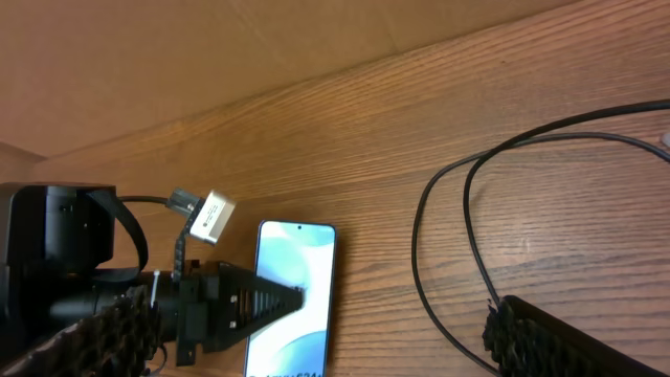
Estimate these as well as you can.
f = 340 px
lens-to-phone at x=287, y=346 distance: 334 millimeters.
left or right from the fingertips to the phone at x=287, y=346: Left.
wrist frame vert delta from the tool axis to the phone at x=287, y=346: 210 millimeters down.
